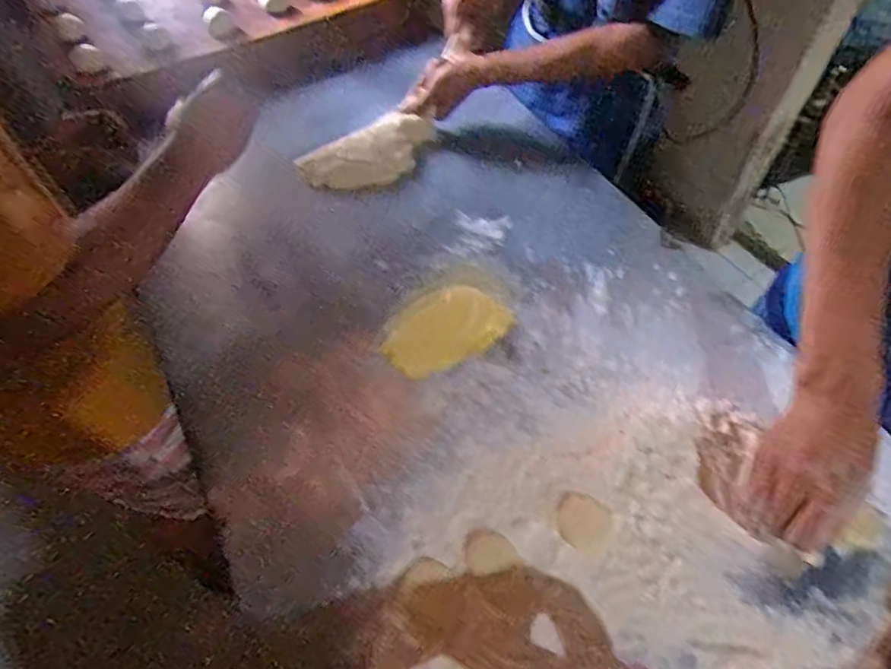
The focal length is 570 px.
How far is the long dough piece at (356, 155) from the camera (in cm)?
83.5
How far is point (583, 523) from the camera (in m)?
0.532
